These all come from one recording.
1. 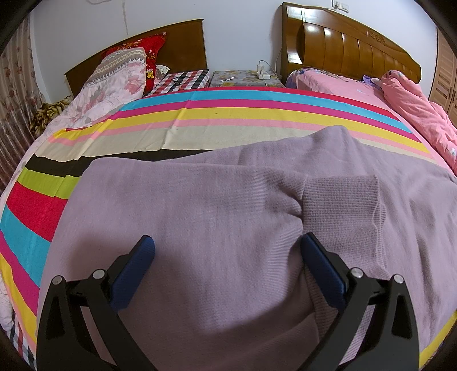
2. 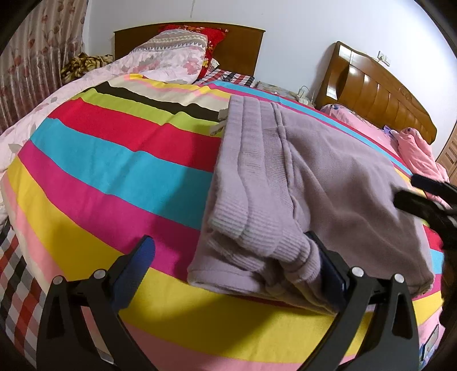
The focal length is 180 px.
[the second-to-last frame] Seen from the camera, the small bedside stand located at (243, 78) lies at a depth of 41.5 in.
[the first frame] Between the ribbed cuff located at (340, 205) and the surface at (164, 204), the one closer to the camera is the ribbed cuff located at (340, 205).
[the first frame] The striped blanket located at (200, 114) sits 11.0 in from the camera.
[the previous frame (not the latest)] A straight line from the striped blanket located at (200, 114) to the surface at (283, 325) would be 11.9 in long.
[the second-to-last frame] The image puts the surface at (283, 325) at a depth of 3.5 in.
